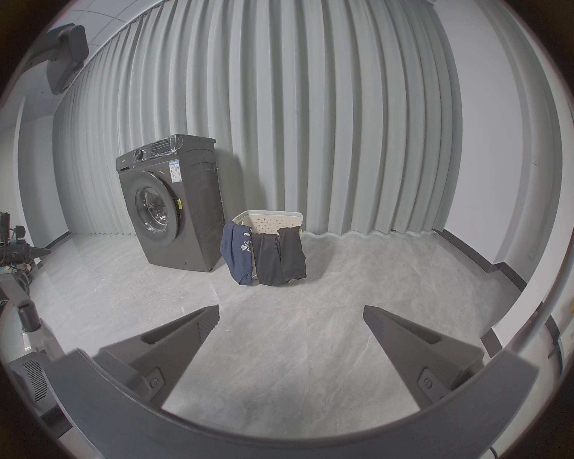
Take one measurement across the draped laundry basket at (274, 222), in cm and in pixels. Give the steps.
Actual size ≈ 40.7 cm
Edge pixels: (232, 221), (302, 223)
Size in pixels = √((302 - 232)² + (223 - 221)²) = 70 px
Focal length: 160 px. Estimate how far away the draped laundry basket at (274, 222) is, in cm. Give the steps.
Distance from the camera = focal length · actual size / size in pixels = 160 · 40.7 / 70 = 93.0 cm
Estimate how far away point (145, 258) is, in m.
1.06
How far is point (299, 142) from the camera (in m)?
1.04
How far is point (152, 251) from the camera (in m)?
0.90
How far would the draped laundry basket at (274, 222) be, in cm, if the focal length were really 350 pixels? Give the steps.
Distance from the camera = focal length · actual size / size in pixels = 350 · 40.7 / 70 = 203.5 cm
